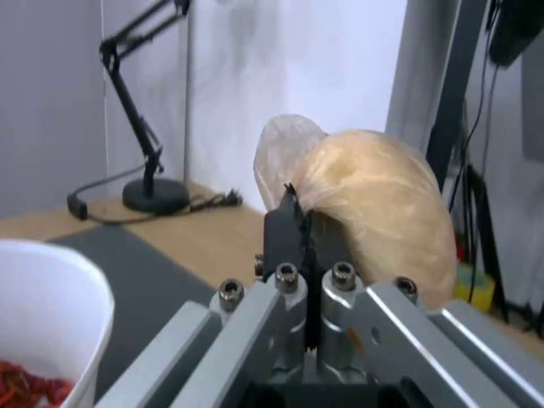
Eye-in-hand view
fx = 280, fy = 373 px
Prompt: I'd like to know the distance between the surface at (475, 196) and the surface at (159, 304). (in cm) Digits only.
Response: 221.9

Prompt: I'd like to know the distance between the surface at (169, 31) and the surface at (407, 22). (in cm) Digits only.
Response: 58.9

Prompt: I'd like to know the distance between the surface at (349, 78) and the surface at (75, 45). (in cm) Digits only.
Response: 82.4

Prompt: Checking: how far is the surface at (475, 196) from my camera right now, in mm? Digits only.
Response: 1935

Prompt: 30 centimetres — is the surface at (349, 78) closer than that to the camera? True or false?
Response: False

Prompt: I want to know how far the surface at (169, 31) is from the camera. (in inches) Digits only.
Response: 29.3

